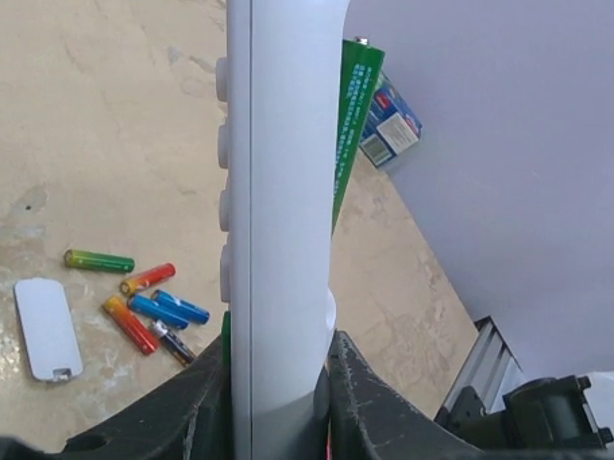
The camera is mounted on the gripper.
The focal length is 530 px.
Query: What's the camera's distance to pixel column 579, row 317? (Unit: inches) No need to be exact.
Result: Approximately 29 inches.
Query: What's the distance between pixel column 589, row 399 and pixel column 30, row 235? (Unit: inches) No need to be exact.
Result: That's roughly 18 inches.
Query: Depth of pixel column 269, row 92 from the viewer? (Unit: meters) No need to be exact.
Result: Pixel column 269, row 92 sits about 0.08 meters away.
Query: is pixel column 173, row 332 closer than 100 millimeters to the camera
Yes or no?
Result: no
